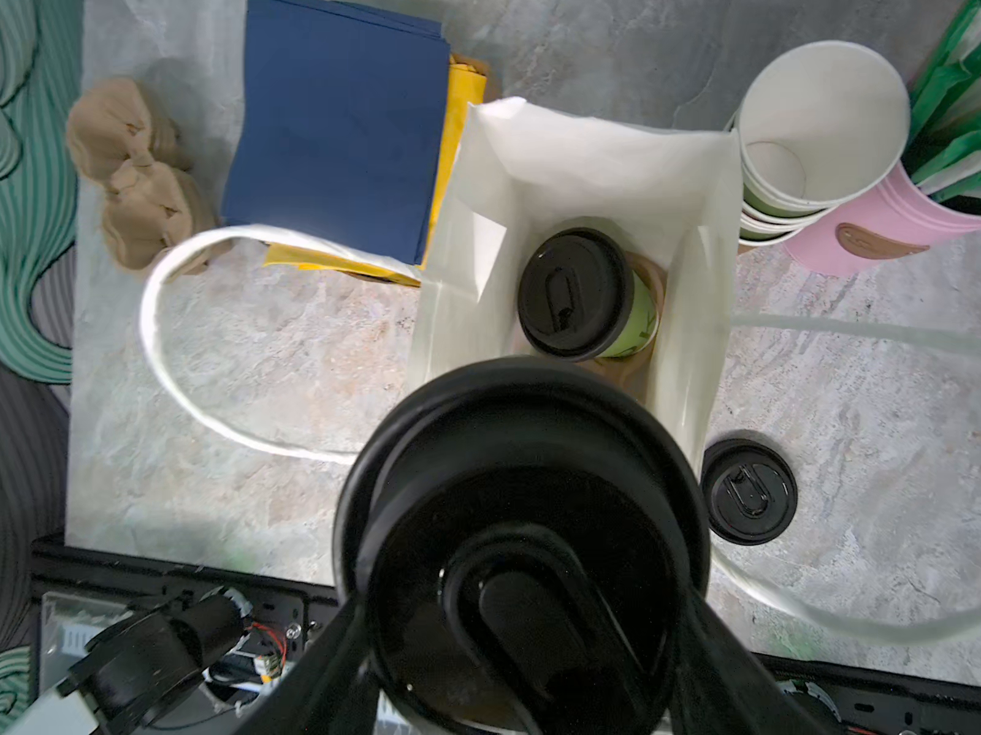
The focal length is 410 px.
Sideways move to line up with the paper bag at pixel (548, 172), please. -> Right by 1.6 centimeters
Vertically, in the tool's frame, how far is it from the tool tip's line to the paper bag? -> Up by 7.3 centimeters
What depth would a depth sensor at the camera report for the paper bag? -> Approx. 21.0 centimeters
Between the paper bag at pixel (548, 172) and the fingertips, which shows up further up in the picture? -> The paper bag at pixel (548, 172)
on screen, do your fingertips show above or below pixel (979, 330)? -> Below
